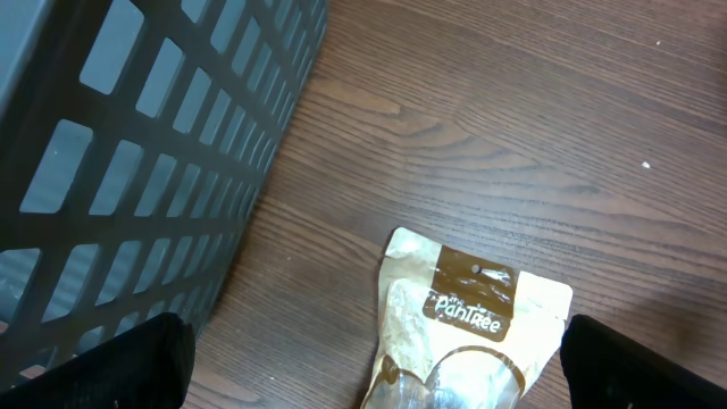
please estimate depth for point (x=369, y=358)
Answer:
31.9 centimeters
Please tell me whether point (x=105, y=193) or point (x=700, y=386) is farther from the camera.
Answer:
Point (x=105, y=193)
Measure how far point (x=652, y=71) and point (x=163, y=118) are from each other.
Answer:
39.7 centimeters
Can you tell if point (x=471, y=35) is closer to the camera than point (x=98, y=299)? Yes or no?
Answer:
No
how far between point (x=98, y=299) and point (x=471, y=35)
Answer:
34.2 centimeters
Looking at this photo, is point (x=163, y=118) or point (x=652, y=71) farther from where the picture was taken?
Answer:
Point (x=652, y=71)
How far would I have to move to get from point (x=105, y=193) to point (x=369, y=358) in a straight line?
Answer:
25.7 centimeters
